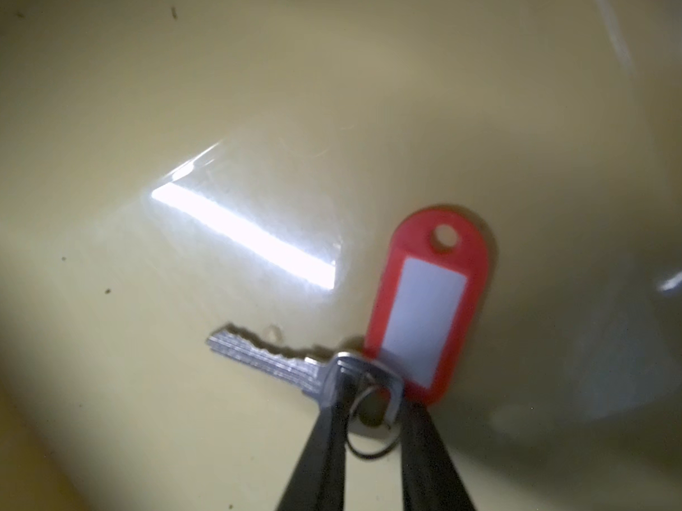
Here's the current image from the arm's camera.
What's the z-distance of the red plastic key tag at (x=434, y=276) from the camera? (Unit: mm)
88

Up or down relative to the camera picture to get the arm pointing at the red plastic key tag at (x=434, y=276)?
up

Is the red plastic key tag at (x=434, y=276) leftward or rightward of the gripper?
right

